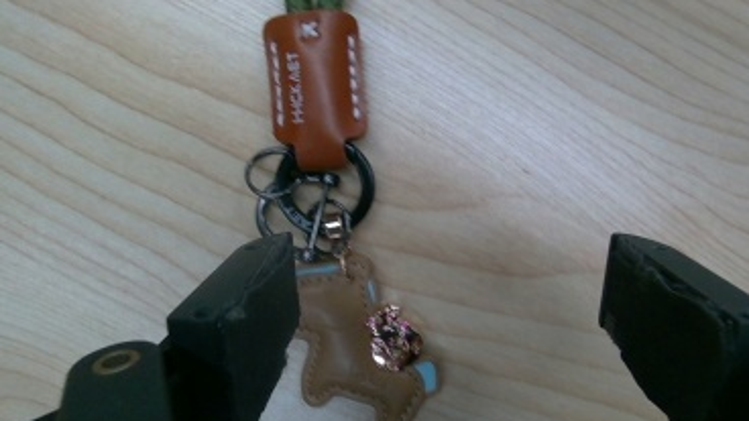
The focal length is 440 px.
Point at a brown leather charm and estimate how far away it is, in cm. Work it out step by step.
Location: (312, 37)
Opposite edges: (272, 95), (361, 86)
Span in pixels = √((361 - 272)² + (95 - 86)²) = 89 px
Real span ≈ 2.3 cm
Distance = focal length × real span / span in pixels = 440 × 2.3 / 89 = 11.4 cm
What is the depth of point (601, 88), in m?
0.127
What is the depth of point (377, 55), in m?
0.124
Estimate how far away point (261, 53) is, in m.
0.123
